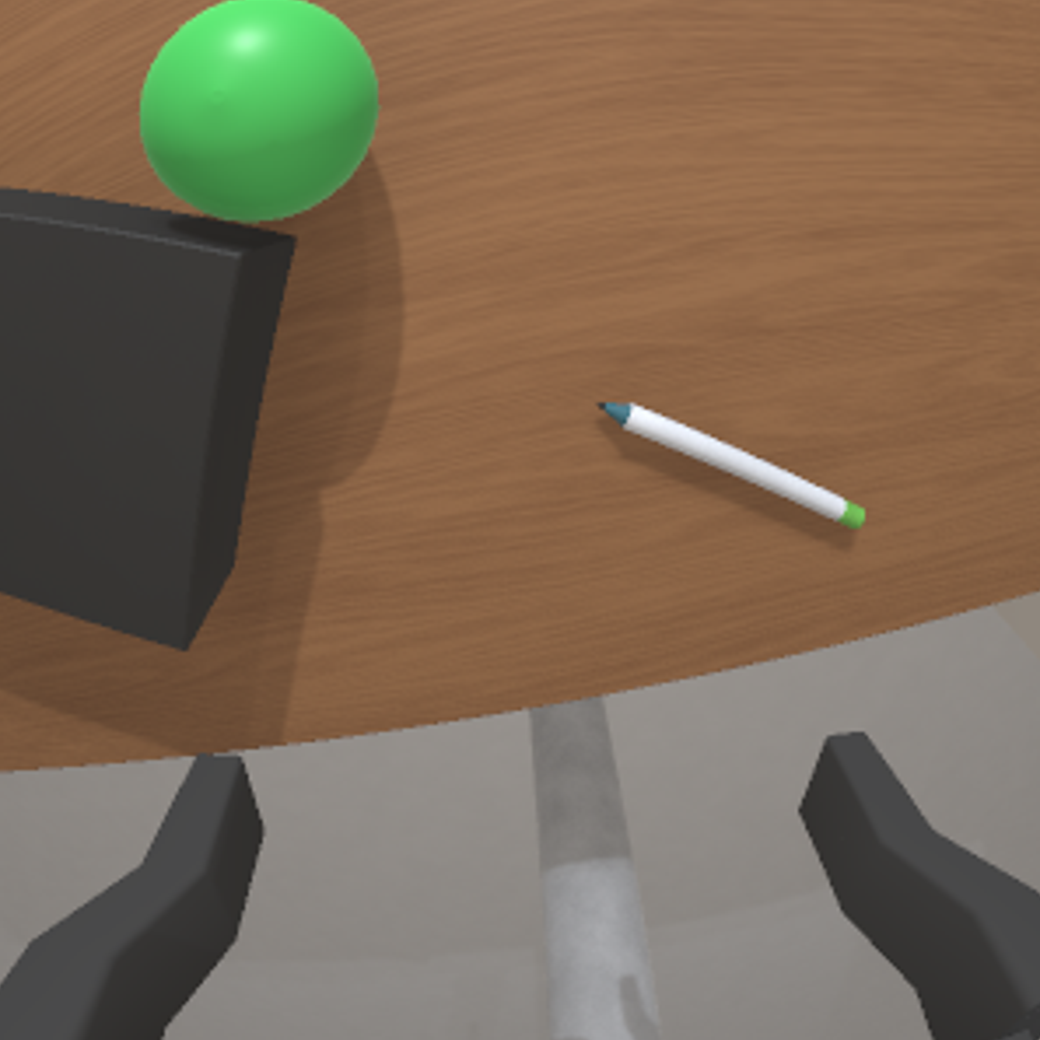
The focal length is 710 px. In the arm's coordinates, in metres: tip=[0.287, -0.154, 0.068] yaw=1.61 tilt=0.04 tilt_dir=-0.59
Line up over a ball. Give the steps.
Ball: pixel (257, 110)
Where the gripper would land: (514, 478)
Gap right in the image ≈ -0.052 m
Gap up in the image ≈ 0.107 m
Image right, in the arm's axes = (cos(yaw), sin(yaw)) = (cos(1.61), sin(1.61)) = (-0.039, 0.999)
Image up, in the arm's axes = (-sin(yaw), cos(yaw)) = (-0.999, -0.039)
Move = gap right × image right + gap up × image up = -0.052 × (-0.039, 0.999) + 0.107 × (-0.999, -0.039) = (-0.105, -0.056) m
Goal = tip + move = (0.287, -0.154) + (-0.105, -0.056) = (0.182, -0.210) m
Length of the move = √((-0.105)² + (-0.056)²) = 0.119 m
Lined up already (within 0.02 m)? 0.119 ≥ 0.02, so no
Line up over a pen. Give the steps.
Pen: pixel (733, 460)
Where the gripper would land: (514, 478)
Gap right in the image ≈ 0.066 m
Gap up in the image ≈ 0.009 m
Image right, in the arm's axes = (cos(yaw), sin(yaw)) = (cos(1.61), sin(1.61)) = (-0.039, 0.999)
Image up, in the arm's axes = (-sin(yaw), cos(yaw)) = (-0.999, -0.039)
Move = gap right × image right + gap up × image up = 0.066 × (-0.039, 0.999) + 0.009 × (-0.999, -0.039) = (-0.012, 0.066) m
Goal = tip + move = (0.287, -0.154) + (-0.012, 0.066) = (0.275, -0.088) m
Length of the move = √((-0.012)² + 0.066²) = 0.067 m
Lined up already (within 0.02 m)? 0.067 ≥ 0.02, so no
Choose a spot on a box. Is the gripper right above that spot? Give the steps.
Box: pixel (8, 383)
Where the gripper would land: (514, 478)
Gap right in the image ≈ -0.128 m
Gap up in the image ≈ 0.054 m
Image right, in the arm's axes = (cos(yaw), sin(yaw)) = (cos(1.61), sin(1.61)) = (-0.039, 0.999)
Image up, in the arm's axes = (-sin(yaw), cos(yaw)) = (-0.999, -0.039)
Move = gap right × image right + gap up × image up = -0.128 × (-0.039, 0.999) + 0.054 × (-0.999, -0.039) = (-0.049, -0.130) m
Goal = tip + move = (0.287, -0.154) + (-0.049, -0.130) = (0.238, -0.284) m
Length of the move = √((-0.049)² + (-0.130)²) = 0.139 m
Lined up (within 0.02 m)? 0.139 ≥ 0.02, so no
